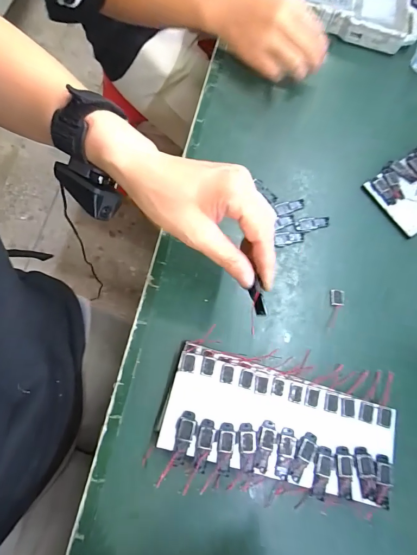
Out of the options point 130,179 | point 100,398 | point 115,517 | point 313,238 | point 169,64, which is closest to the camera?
point 130,179

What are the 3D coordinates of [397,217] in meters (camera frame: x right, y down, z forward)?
(0.216, -0.069, 0.372)

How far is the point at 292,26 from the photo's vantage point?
356 mm

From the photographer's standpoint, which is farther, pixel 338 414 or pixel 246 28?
pixel 246 28

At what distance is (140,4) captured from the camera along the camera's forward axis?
434 mm

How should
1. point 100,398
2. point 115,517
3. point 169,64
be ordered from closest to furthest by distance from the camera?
point 115,517
point 100,398
point 169,64

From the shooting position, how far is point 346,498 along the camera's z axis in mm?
274

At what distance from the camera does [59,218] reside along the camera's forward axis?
1088 mm

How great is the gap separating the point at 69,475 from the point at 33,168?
3.433 ft

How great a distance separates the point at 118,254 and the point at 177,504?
35.19 inches

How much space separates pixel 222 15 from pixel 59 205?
0.895 meters

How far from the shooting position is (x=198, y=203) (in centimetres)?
23.3

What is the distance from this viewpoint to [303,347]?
32.3 cm

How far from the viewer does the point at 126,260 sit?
3.538 feet

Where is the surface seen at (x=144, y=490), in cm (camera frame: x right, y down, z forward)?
(-5.4, 18.0, 27.5)

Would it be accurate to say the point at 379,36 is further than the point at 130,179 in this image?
Yes

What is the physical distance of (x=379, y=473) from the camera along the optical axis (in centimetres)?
27.8

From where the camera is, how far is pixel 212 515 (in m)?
0.276

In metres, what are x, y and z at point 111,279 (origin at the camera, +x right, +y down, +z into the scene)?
(-0.311, 0.006, 1.046)

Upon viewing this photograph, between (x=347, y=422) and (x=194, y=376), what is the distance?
0.465 ft

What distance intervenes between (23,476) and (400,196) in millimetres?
517

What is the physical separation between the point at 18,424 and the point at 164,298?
188mm

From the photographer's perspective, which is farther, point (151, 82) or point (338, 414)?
point (151, 82)
